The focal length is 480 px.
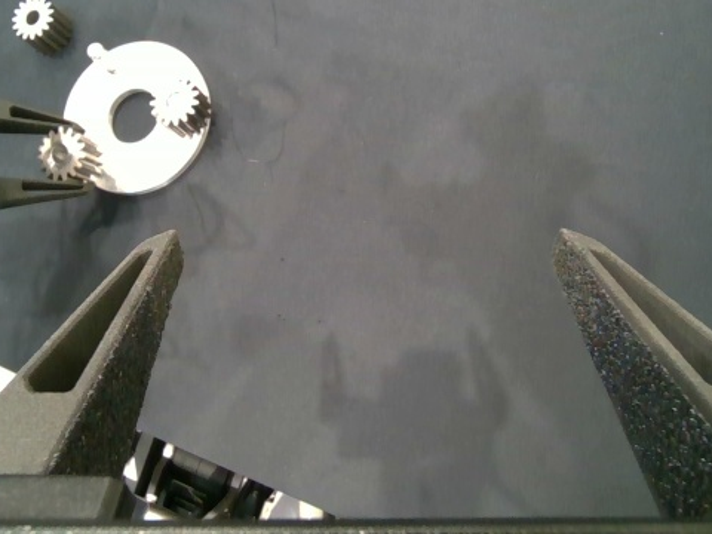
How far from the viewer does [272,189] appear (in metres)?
0.39

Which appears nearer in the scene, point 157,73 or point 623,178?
point 623,178

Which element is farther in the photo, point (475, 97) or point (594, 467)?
point (475, 97)

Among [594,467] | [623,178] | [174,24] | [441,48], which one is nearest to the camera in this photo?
[594,467]

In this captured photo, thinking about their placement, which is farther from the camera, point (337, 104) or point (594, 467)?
point (337, 104)

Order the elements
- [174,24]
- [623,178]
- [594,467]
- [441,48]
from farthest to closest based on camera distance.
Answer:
[174,24], [441,48], [623,178], [594,467]

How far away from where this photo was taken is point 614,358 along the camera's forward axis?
101mm

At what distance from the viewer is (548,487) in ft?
1.11

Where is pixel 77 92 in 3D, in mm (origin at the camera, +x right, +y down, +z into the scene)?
(-245, -154, 406)

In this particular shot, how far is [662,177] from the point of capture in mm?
358

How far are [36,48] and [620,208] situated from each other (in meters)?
0.51

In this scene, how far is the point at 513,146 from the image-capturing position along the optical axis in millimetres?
372

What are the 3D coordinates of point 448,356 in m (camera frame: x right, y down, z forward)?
(0.067, 0.065, 0.356)

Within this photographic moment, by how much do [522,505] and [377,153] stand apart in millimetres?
275

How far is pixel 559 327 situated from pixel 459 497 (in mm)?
140

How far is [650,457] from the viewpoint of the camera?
0.09 meters

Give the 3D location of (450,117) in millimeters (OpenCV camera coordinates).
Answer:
(72, -116, 380)

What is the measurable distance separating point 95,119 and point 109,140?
0.078ft

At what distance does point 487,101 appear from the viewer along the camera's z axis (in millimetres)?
379

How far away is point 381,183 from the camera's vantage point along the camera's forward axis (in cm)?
37.9

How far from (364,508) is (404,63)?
34.3 centimetres

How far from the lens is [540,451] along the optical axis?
0.34 m

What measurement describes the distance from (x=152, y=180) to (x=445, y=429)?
304 mm
